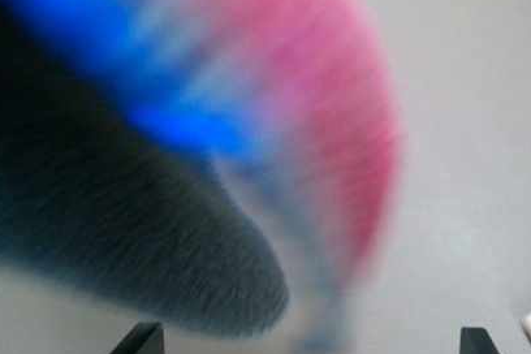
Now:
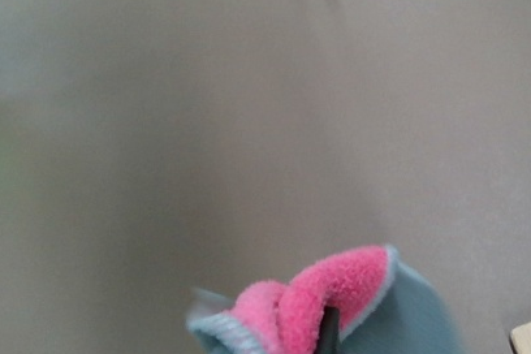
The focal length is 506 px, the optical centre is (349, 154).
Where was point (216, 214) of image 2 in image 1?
hidden
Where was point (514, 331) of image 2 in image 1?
[530, 319]
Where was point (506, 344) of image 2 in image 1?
[521, 336]
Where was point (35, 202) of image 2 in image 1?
out of view
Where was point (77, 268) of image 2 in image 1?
out of view
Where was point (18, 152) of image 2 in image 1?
out of view
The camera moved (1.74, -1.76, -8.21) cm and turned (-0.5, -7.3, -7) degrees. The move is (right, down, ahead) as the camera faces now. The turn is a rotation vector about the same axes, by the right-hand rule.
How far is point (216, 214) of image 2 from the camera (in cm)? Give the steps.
In image 1: hidden, so can't triangulate
Estimated depth ≈ 51.9 cm
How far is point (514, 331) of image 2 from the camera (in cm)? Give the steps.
In image 1: (530, 319)
Lens distortion: small
Corrected for the turn = (530, 319) rotated by (0.5, 7.3, 7) degrees = (583, 349)
Shift in x = 583 - 514 = 69 px
Pixels from centre = 583 - 349 = 234 px
Depth = (focal length * move right - pixels from centre * move ahead) / shift = (506 * 1.74 - 234 * (-8.21)) / 69 = (880.44 - (-1921.14)) / 69 = 2801.58 / 69 = 40.6 cm
